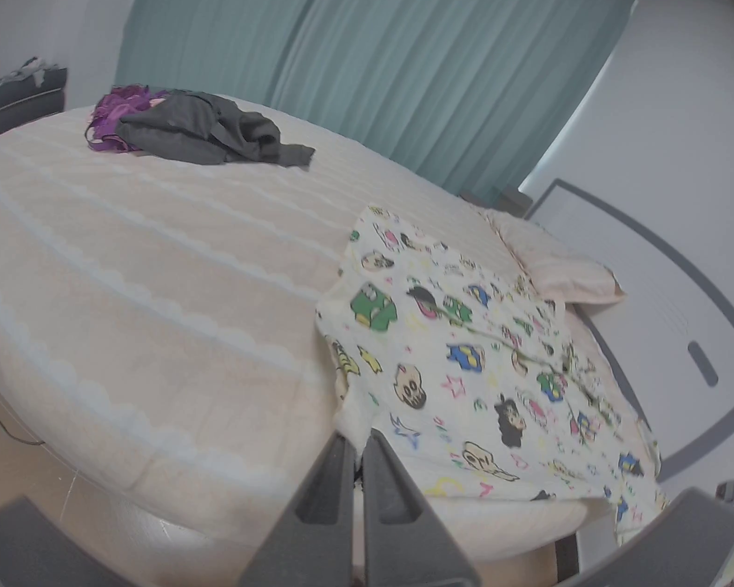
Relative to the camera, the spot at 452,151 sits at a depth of 1436 mm.
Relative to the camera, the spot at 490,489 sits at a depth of 128 mm.
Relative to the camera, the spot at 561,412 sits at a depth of 240 mm.
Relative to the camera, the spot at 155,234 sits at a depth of 176 mm.
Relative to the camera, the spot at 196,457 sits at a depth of 94 mm.
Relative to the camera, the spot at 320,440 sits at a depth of 128 mm.
